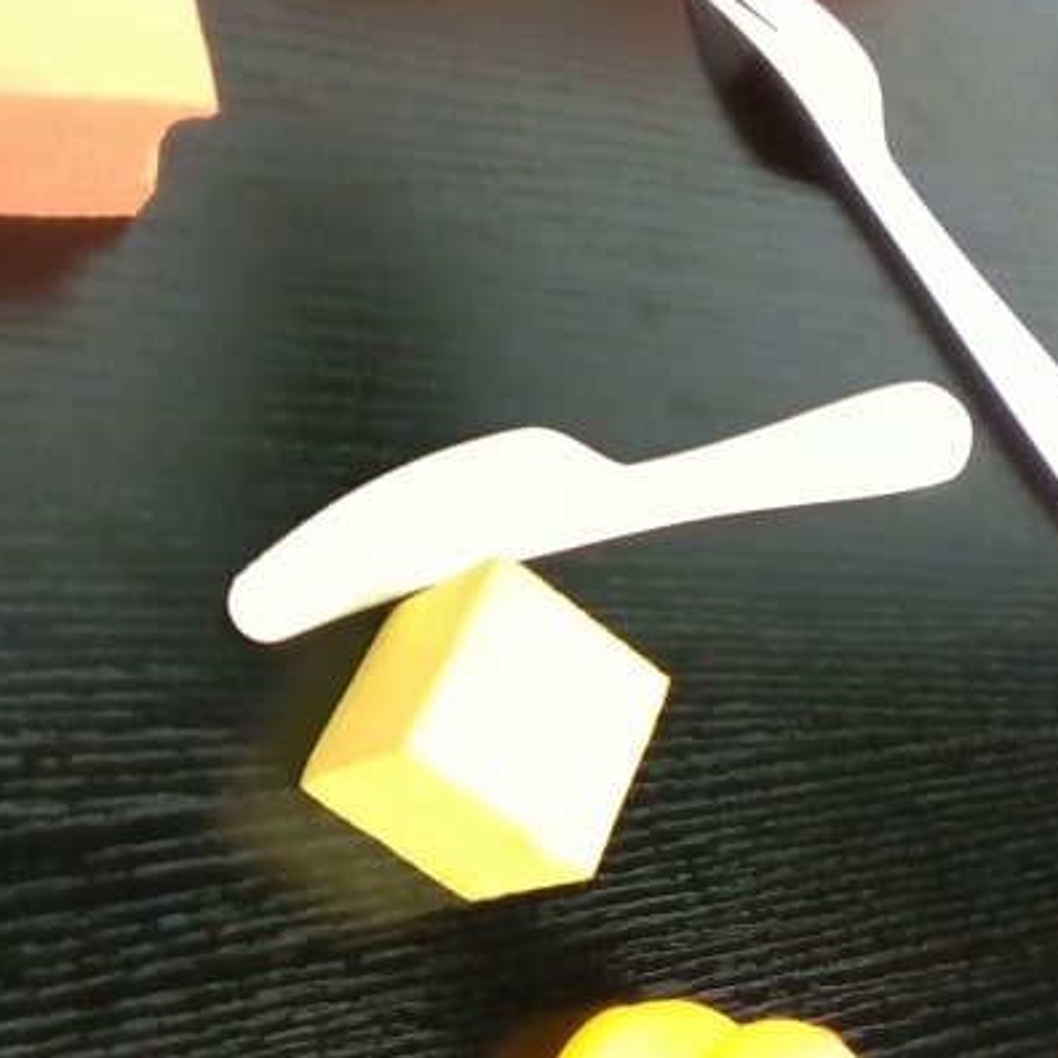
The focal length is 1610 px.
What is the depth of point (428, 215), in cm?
30.1
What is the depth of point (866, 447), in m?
0.335
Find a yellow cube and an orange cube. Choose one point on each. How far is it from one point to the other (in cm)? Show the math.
Yellow cube: pixel (482, 749), depth: about 22.3 cm
Orange cube: pixel (36, 70), depth: about 22.7 cm
Offset in the image plane: about 11.3 cm
Depth offset = 22.7 - 22.3 = 0.4 cm
Distance = sqrt(offset in the image plane^2 + depth offset^2) = sqrt(11.3^2 + 0.4^2) = 11.3 cm
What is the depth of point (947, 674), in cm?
33.8
